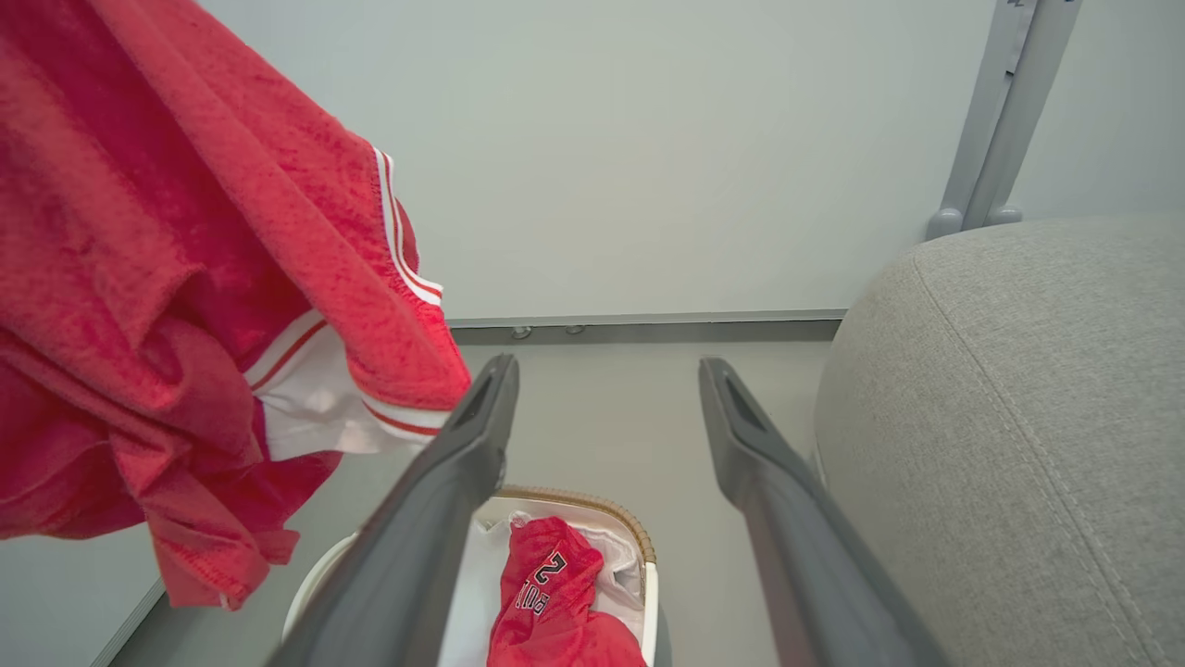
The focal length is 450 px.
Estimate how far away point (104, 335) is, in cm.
14.0
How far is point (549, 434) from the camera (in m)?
0.70
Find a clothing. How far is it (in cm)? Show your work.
Location: (228, 344)
Edge pixels: (234, 37), (234, 608)
Size in the image = 608 - 37 = 571 px
Actual size ~ 21.9 cm
Depth = focal length * actual size / size in the image = 450 * 21.9 / 571 = 17.3 cm
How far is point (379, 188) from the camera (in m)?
0.18
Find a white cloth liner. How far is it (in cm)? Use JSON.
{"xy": [475, 608], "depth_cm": 45.5}
